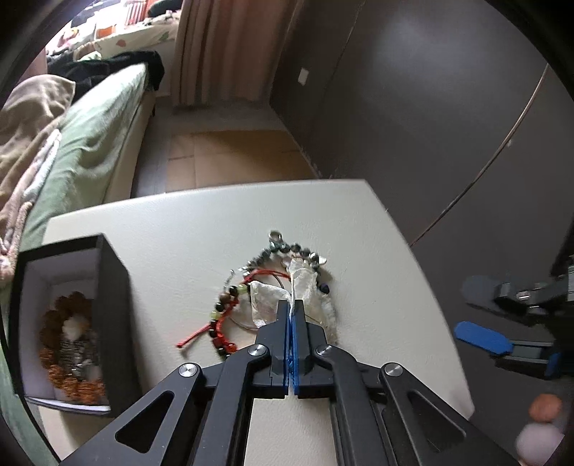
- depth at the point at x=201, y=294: 6.5in
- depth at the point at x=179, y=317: 5.9in
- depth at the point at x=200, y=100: 43.1in
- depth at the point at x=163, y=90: 37.9in
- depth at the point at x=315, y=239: 8.7in
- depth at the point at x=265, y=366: 3.0in
